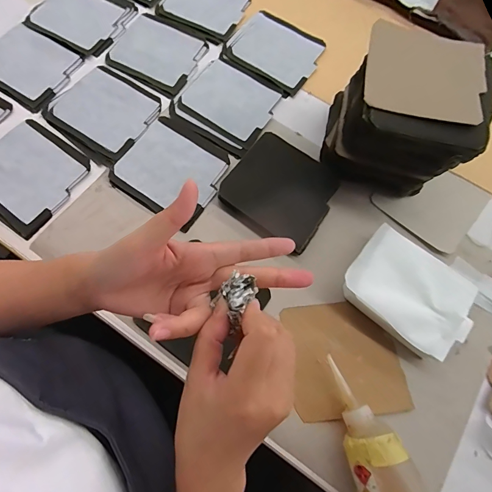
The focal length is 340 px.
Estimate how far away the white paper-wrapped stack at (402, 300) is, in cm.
42.1
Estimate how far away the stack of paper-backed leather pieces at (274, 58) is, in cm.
56.8
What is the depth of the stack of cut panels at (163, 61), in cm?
55.5
